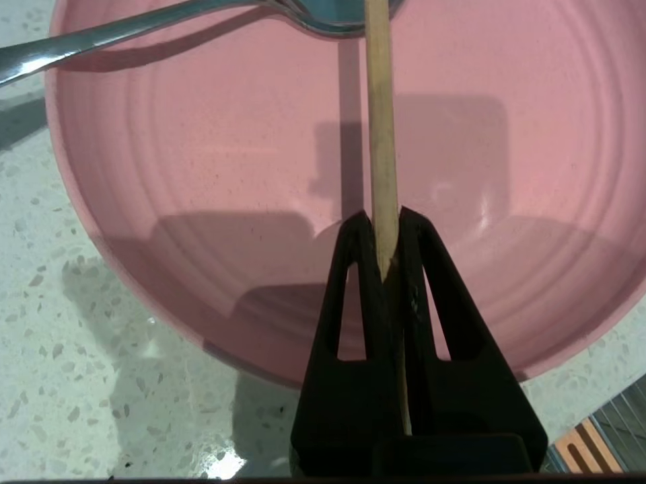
(1) What's the distance to the spot at [4, 195] from the camera position, in inches? Number only.
Solution: 5.9
(2) Does the worktop at [21, 302] lie beyond 4 in of the camera? Answer yes or no.
Solution: yes
(3) Tell me the distance from the camera to the pink plate at [525, 202]. I need it in inches. Number only.
Solution: 5.8
(4) How far apart, point to point, are the pink plate at [525, 202] and the worktop at [21, 302], in inches? Number only.
Solution: 6.6
(5) Can you tell if the spoon at [54, 50] is more than 4 in away from the camera? Answer yes or no.
Solution: yes
(6) How far off is the spoon at [54, 50] from the spot at [237, 277], in inches? Number only.
Solution: 3.3
(7) Estimate, in the real 3D scene, the distance from the spot at [119, 394] to the spot at [204, 203]. I need it in inches. Number only.
Solution: 2.5
